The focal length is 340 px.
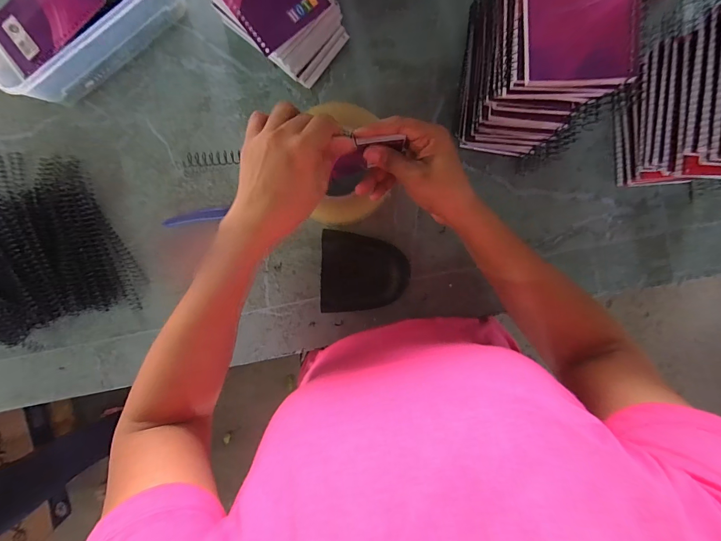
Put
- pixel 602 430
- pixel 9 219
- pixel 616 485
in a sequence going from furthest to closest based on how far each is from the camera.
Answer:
pixel 9 219 > pixel 602 430 > pixel 616 485

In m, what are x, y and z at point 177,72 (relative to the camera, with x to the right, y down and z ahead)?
(-0.226, -0.245, 0.421)

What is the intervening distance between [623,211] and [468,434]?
1.263 feet

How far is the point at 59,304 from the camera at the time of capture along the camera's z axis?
0.417 m

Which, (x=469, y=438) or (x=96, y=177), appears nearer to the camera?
(x=469, y=438)

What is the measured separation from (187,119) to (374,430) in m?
0.422

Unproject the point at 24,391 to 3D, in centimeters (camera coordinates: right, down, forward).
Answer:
(-46.1, 16.6, 46.8)

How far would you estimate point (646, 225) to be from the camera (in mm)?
431

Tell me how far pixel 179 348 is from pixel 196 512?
0.119 meters

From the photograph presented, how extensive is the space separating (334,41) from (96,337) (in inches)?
18.81

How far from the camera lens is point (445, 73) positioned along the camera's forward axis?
0.416 meters

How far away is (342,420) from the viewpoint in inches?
8.80

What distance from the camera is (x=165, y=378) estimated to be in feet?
0.921

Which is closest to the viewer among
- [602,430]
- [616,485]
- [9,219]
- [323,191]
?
[616,485]

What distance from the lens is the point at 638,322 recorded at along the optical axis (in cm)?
148.7

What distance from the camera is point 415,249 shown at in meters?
0.435

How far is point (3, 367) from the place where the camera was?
465 mm

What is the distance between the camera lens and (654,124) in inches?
14.53

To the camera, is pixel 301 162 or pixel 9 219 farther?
pixel 9 219

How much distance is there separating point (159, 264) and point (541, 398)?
44.3cm

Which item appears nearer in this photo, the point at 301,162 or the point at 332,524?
the point at 332,524

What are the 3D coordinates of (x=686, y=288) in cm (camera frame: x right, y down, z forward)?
(126.4, 7.1, 132.3)

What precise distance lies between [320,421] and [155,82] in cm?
45.2
